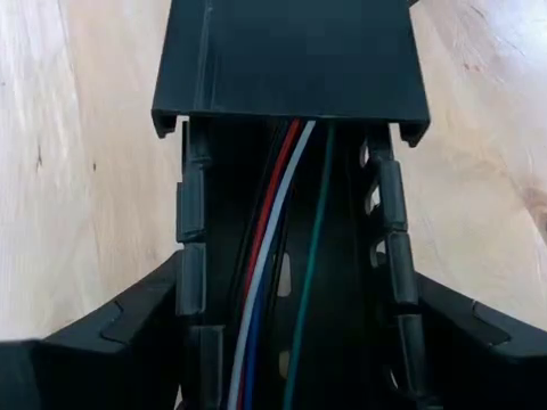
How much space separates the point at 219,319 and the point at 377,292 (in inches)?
1.39

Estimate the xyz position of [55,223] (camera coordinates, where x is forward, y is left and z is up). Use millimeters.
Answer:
(101, 62, -5)

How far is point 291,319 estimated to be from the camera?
3.34 inches

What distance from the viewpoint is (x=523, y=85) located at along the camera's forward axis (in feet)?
0.386

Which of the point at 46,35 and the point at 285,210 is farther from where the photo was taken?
the point at 46,35

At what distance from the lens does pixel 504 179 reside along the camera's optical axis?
109mm

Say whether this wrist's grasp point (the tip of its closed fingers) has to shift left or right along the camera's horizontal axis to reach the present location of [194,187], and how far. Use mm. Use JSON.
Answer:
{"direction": "left", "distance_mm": 21}

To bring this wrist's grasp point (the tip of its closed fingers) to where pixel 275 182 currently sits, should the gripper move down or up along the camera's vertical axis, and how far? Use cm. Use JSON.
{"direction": "up", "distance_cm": 2.5}

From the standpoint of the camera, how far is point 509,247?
104 mm

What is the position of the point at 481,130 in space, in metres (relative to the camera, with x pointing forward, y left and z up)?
(0.114, -0.062, 0.022)

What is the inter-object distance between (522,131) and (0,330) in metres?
0.159

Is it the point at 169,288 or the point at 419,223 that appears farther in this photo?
the point at 419,223

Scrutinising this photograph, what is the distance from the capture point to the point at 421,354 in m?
0.074

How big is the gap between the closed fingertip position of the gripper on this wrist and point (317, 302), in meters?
0.024

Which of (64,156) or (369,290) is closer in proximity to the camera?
(369,290)

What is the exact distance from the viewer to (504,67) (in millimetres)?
119

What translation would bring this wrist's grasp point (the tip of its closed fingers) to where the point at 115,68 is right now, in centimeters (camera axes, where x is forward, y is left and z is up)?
(0.5, 5.5, 6.3)

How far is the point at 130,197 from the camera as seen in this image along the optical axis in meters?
0.104

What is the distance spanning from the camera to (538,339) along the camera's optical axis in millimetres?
62

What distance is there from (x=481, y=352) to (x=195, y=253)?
0.175 ft

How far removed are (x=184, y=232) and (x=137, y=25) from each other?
84mm

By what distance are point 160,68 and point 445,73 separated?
9.0cm

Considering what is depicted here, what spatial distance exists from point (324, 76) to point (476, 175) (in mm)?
60

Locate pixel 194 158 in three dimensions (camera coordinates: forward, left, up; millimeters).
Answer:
(77, 17, 10)

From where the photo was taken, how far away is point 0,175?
104 mm
